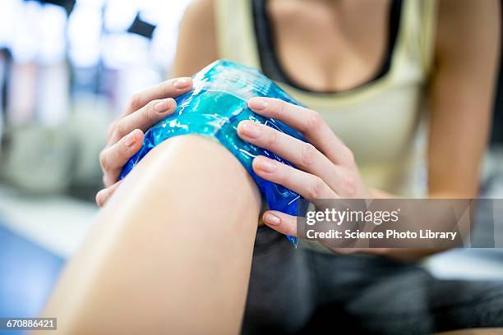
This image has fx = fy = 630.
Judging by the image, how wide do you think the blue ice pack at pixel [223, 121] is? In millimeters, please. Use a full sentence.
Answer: The width of the blue ice pack at pixel [223, 121] is 140 millimeters.
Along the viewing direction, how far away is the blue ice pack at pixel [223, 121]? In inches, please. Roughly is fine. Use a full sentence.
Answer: The blue ice pack at pixel [223, 121] appears at a camera distance of 22 inches.
